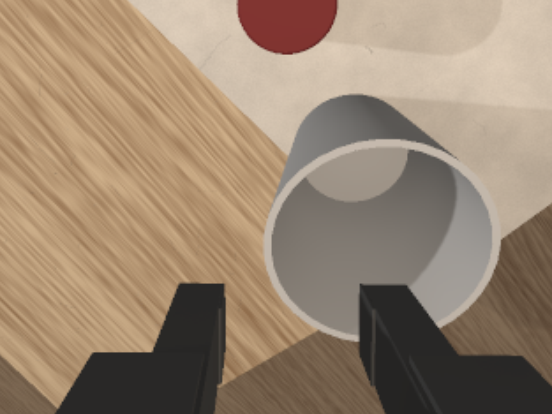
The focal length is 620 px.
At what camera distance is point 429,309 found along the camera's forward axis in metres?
0.26

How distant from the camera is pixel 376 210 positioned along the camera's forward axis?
32.2 cm

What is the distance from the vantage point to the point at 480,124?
315 mm

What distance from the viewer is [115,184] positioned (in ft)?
1.09

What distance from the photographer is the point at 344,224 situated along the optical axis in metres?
0.32
